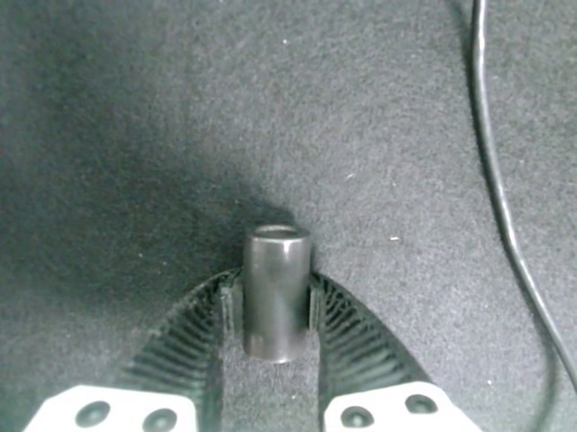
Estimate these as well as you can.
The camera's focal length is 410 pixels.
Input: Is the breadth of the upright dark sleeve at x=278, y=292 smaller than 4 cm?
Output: yes
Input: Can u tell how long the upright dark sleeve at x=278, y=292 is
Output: 3.9 cm
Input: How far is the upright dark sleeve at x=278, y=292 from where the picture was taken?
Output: 10.8 cm
